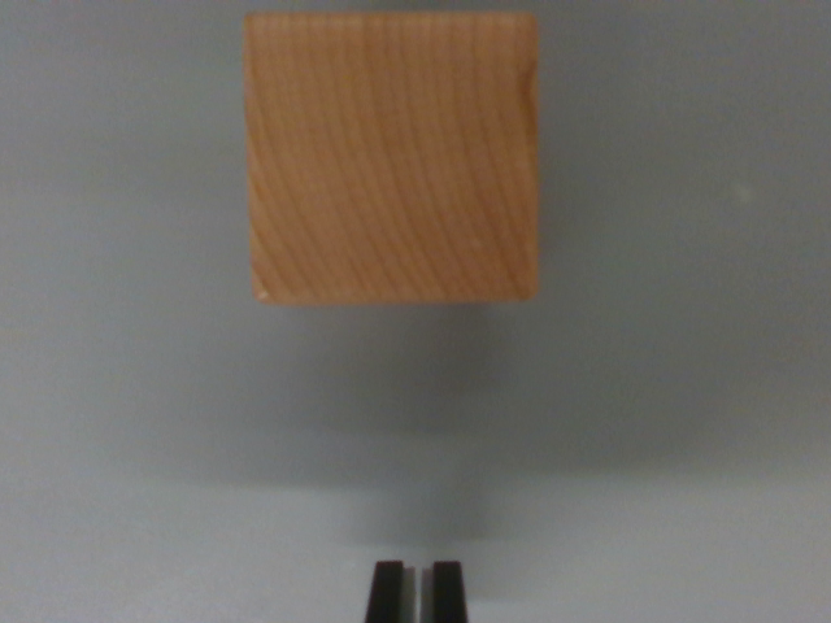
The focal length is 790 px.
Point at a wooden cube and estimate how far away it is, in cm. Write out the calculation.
Location: (391, 122)
Edges: (249, 159), (537, 156)
Apparent span = sqrt((537 - 249)^2 + (159 - 156)^2) = 288 px
Real span ≈ 4.3 cm
Depth = focal length * real span / apparent span = 790 * 4.3 / 288 = 11.8 cm
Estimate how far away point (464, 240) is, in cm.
12.0
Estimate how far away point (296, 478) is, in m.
0.163
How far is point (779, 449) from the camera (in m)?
0.169
